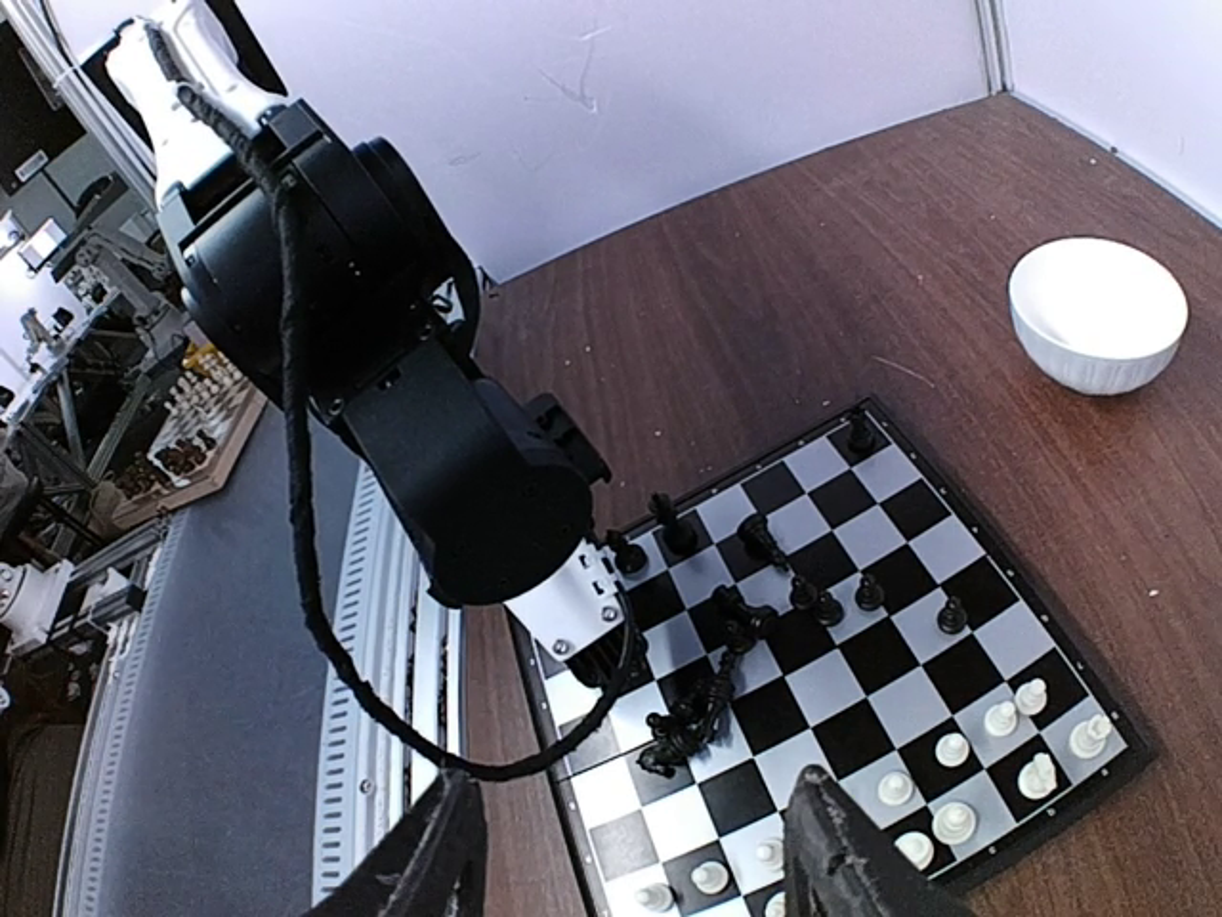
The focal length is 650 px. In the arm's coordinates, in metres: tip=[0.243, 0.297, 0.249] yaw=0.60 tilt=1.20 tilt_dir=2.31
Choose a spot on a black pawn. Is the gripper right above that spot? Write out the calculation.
Black pawn: pixel (951, 619)
Where the gripper would land: (804, 890)
Offset right in the picture ≈ 0.094 m
Offset up in the picture ≈ 0.114 m
Picture right, in the arm's axes = (cos(yaw), sin(yaw)) = (cos(0.60), sin(0.60)) = (0.825, 0.565)
Picture up, in the arm's axes = (-sin(yaw), cos(yaw)) = (-0.565, 0.825)
Move = offset right · picture right + offset up · picture up = 0.094 · (0.825, 0.565) + 0.114 · (-0.565, 0.825) = (0.013, 0.147) m
Target = tip + move = (0.243, 0.297) + (0.013, 0.147) = (0.256, 0.444) m
Length of the move = √(0.013² + 0.147²) = 0.148 m
Lined up (within 0.02 m)? 0.148 ≥ 0.02, so no
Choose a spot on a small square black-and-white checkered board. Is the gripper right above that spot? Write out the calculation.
Small square black-and-white checkered board: pixel (860, 698)
Where the gripper would land: (804, 890)
Offset right in the picture ≈ 0.040 m
Offset up in the picture ≈ 0.089 m
Picture right, in the arm's axes = (cos(yaw), sin(yaw)) = (cos(0.60), sin(0.60)) = (0.825, 0.565)
Picture up, in the arm's axes = (-sin(yaw), cos(yaw)) = (-0.565, 0.825)
Move = offset right · picture right + offset up · picture up = 0.040 · (0.825, 0.565) + 0.089 · (-0.565, 0.825) = (-0.017, 0.096) m
Target = tip + move = (0.243, 0.297) + (-0.017, 0.096) = (0.226, 0.393) m
Length of the move = √((-0.017)² + 0.096²) = 0.097 m
Lined up (within 0.02 m)? 0.097 ≥ 0.02, so no
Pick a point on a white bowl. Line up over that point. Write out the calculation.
White bowl: pixel (1096, 306)
Where the gripper would land: (804, 890)
Offset right in the picture ≈ 0.273 m
Offset up in the picture ≈ 0.292 m
Picture right, in the arm's axes = (cos(yaw), sin(yaw)) = (cos(0.60), sin(0.60)) = (0.825, 0.565)
Picture up, in the arm's axes = (-sin(yaw), cos(yaw)) = (-0.565, 0.825)
Move = offset right · picture right + offset up · picture up = 0.273 · (0.825, 0.565) + 0.292 · (-0.565, 0.825) = (0.060, 0.395) m
Target = tip + move = (0.243, 0.297) + (0.060, 0.395) = (0.303, 0.692) m
Length of the move = √(0.060² + 0.395²) = 0.400 m
Lined up before the move (within 0.02 m)? 0.400 ≥ 0.02, so no
